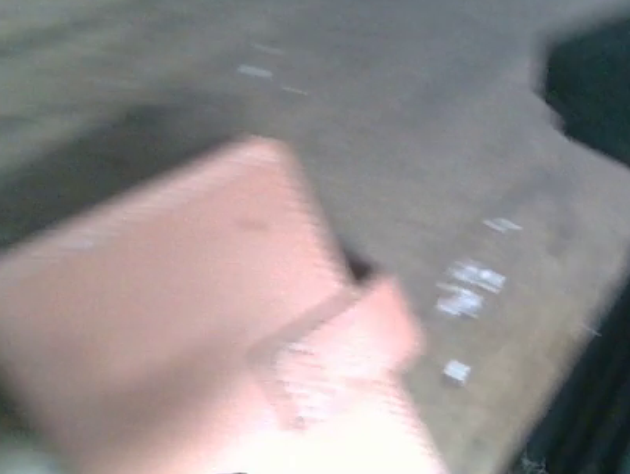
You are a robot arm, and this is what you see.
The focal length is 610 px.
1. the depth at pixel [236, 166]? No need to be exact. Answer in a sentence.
In this image, the depth of pixel [236, 166] is roughly 14 centimetres.
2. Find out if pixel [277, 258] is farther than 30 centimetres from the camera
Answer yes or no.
no
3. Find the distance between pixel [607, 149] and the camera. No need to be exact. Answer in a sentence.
The camera is separated from pixel [607, 149] by 10 centimetres.
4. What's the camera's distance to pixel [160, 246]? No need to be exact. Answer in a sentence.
Pixel [160, 246] has a depth from the camera of 13 centimetres.
